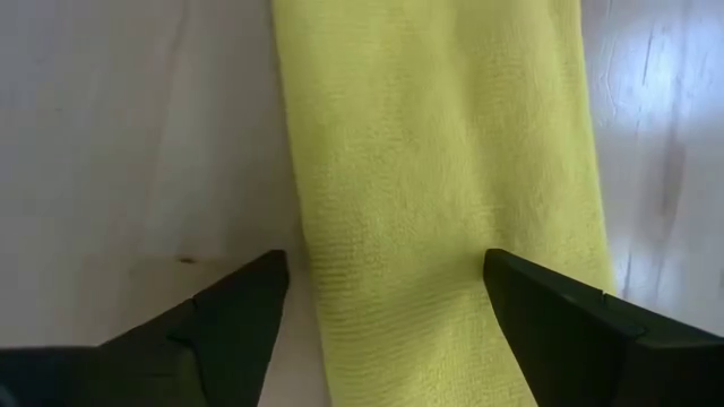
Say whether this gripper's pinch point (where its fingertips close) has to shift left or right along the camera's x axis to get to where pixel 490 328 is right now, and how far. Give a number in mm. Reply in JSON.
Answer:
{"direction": "right", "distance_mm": 32}

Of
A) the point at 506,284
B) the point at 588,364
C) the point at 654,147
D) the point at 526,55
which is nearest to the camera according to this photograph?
the point at 588,364

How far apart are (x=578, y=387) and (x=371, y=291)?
0.180 ft

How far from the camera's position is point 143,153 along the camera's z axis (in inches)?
3.77

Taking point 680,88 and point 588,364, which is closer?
point 588,364

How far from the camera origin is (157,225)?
97 mm

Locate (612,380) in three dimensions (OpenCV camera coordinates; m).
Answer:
(0.043, 0.031, 0.062)

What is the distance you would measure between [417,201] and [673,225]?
0.116 metres

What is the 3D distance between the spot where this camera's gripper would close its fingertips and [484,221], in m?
0.033

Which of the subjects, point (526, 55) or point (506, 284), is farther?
point (526, 55)

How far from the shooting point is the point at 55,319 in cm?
9.1

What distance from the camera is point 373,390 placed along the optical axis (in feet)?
0.356

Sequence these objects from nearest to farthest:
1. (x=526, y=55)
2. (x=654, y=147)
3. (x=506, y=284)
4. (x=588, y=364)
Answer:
(x=588, y=364)
(x=506, y=284)
(x=526, y=55)
(x=654, y=147)

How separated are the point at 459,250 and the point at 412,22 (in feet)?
0.238

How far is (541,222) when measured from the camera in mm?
122

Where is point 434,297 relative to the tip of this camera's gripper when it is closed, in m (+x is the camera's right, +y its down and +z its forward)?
(0.012, 0.011, 0.004)

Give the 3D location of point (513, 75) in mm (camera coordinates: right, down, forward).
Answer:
(50, -41, 121)

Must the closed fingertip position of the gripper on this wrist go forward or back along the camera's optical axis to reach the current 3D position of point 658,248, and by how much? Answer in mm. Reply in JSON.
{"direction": "forward", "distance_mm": 37}

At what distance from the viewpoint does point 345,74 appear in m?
0.107

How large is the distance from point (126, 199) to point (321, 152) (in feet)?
0.173

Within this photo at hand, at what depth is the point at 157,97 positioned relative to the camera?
9.7cm

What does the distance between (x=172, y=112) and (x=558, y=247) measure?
0.415 feet

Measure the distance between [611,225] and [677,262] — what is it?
0.127ft

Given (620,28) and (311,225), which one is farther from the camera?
(620,28)

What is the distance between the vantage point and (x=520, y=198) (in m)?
0.121

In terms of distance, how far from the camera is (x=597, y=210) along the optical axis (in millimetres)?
132

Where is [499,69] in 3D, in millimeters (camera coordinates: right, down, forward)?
(46, -43, 120)
